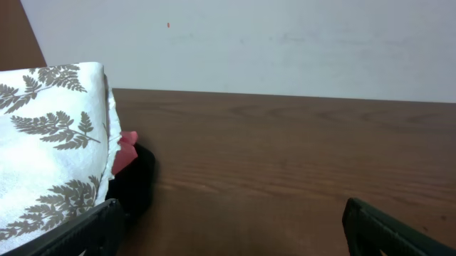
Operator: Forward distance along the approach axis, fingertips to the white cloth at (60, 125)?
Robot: 10.0 cm
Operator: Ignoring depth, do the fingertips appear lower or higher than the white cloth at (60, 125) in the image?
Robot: lower
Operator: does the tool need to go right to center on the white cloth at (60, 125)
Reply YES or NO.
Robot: NO
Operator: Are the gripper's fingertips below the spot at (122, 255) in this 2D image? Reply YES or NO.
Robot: NO
